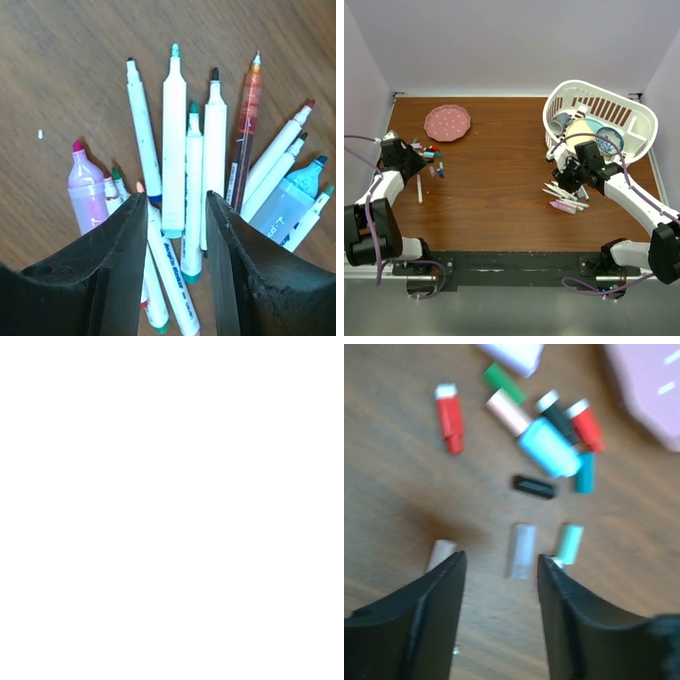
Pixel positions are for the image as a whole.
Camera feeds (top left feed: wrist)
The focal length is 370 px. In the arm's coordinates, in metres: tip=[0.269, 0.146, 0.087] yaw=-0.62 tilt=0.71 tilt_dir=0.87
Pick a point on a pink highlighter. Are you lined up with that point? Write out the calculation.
Pink highlighter: pixel (86, 187)
Where the gripper would land if it went straight down: (168, 166)
Offset right in the image ~ -0.047 m
Offset up in the image ~ -0.011 m
Image right, in the arm's axes = (cos(yaw), sin(yaw)) = (cos(-0.62), sin(-0.62)) = (0.814, -0.581)
Image up, in the arm's axes = (-sin(yaw), cos(yaw)) = (0.581, 0.814)
Move = offset right * image right + offset up * image up = -0.047 * (0.814, -0.581) + (-0.011) * (0.581, 0.814) = (-0.045, 0.018) m
Goal = tip + move = (0.269, 0.146) + (-0.045, 0.018) = (0.224, 0.164) m
Distance to move = sqrt((-0.045)**2 + 0.018**2) = 0.048 m
Lined up (within 0.02 m)? 0.048 >= 0.02, so no
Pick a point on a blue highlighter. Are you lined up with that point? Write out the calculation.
Blue highlighter: pixel (290, 197)
Where the gripper would land if it went straight down: (168, 166)
Offset right in the image ~ 0.071 m
Offset up in the image ~ -0.019 m
Image right, in the arm's axes = (cos(yaw), sin(yaw)) = (cos(-0.62), sin(-0.62)) = (0.814, -0.581)
Image up, in the arm's axes = (-sin(yaw), cos(yaw)) = (0.581, 0.814)
Move = offset right * image right + offset up * image up = 0.071 * (0.814, -0.581) + (-0.019) * (0.581, 0.814) = (0.047, -0.057) m
Goal = tip + move = (0.269, 0.146) + (0.047, -0.057) = (0.316, 0.089) m
Distance to move = sqrt(0.047**2 + (-0.057)**2) = 0.074 m
Lined up (within 0.02 m)? 0.074 >= 0.02, so no
